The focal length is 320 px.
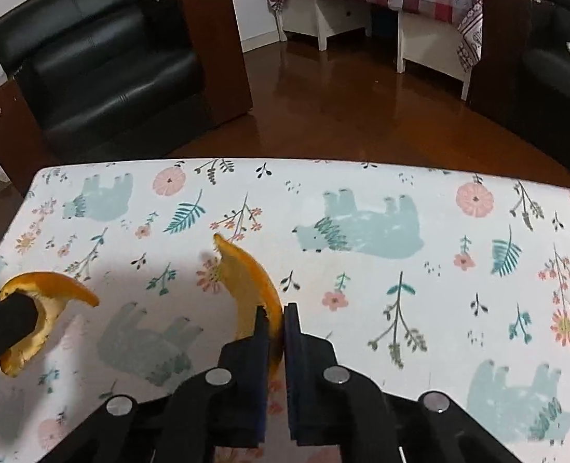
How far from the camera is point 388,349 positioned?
12.2cm

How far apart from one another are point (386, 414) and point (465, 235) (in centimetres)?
11.7

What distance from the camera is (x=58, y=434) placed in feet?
0.34

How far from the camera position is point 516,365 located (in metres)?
0.10

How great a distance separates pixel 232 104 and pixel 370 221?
1070 millimetres

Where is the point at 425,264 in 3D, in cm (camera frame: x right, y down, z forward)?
(6.7, 1.6, 14.2)

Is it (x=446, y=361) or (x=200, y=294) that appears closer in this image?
(x=446, y=361)

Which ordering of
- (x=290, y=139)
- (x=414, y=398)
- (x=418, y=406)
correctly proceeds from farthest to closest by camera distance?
(x=290, y=139) → (x=414, y=398) → (x=418, y=406)

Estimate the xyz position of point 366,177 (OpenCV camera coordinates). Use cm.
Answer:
(4.5, -3.0, 17.2)

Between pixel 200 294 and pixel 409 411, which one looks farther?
pixel 200 294

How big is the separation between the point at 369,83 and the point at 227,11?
0.71 metres

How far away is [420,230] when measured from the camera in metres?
0.15

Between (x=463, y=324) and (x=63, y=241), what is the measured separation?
24.4 centimetres

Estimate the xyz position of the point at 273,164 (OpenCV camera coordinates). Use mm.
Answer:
(-6, -39, 183)

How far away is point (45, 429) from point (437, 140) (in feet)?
3.82

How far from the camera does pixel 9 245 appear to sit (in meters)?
0.18

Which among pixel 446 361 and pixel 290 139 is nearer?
pixel 446 361

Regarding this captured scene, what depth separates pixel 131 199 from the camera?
192 millimetres

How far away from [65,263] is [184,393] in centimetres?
15.8

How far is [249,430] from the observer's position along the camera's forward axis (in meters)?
0.06

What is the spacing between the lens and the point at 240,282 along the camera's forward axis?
125 mm

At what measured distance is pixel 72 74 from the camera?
3.141 ft

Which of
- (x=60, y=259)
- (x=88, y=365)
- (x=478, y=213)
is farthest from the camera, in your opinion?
(x=60, y=259)
